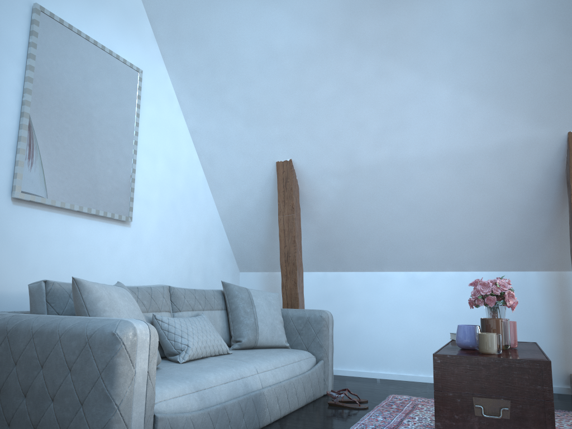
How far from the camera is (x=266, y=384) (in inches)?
110

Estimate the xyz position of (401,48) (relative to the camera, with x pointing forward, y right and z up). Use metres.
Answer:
(3.49, 0.82, 1.17)

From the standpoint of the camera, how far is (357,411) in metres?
3.13

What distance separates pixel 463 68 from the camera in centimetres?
343

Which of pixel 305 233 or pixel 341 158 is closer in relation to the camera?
pixel 341 158

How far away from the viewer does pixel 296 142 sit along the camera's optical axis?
415cm

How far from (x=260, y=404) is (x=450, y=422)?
108 centimetres

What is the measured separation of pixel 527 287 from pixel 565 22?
2.07 metres

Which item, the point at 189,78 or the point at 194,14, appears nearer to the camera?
the point at 194,14

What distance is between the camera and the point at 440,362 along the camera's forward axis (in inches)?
78.1

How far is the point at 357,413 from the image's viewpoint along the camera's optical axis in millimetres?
3085

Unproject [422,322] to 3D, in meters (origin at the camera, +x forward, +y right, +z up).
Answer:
(4.37, 1.20, -0.95)

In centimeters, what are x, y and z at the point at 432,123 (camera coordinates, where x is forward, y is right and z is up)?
(370, 109, 68)

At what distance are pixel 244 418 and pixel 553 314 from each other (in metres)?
2.79

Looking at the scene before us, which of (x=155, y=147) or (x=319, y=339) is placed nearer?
(x=319, y=339)

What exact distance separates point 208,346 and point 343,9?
2.43 m

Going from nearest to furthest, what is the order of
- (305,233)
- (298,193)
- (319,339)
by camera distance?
(319,339)
(298,193)
(305,233)

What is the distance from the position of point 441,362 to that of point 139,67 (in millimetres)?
3103

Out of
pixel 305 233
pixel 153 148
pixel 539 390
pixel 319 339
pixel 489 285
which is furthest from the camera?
pixel 305 233

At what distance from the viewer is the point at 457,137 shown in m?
3.69

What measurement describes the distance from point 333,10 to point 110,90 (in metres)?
1.67

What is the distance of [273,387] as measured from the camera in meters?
2.83

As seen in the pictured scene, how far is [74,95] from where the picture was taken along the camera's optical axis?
126 inches
